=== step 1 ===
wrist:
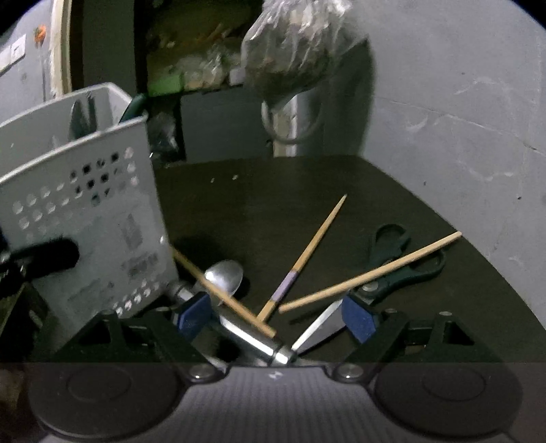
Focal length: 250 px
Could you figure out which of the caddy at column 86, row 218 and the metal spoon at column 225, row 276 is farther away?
metal spoon
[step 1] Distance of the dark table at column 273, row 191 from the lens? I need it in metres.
0.355
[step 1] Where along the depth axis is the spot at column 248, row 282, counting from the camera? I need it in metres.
0.211
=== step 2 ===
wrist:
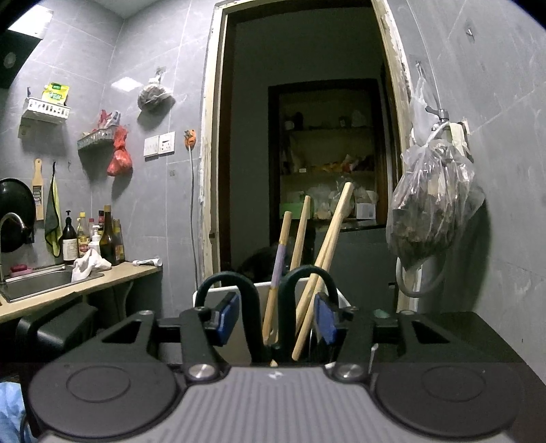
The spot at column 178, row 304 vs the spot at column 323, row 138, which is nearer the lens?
spot at column 178, row 304
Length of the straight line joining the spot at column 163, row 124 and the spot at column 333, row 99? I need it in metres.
1.588
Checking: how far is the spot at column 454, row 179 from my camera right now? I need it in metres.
0.407
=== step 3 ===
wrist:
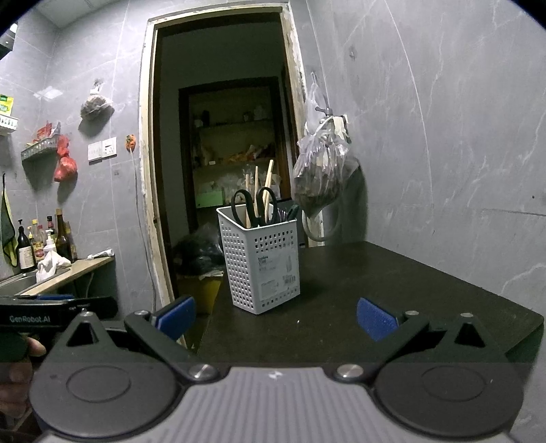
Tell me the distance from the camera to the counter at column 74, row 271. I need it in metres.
0.763
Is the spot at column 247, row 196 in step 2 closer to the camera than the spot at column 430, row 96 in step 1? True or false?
False.
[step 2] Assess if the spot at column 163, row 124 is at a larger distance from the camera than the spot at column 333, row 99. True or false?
False.
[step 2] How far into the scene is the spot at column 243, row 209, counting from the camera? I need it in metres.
2.107
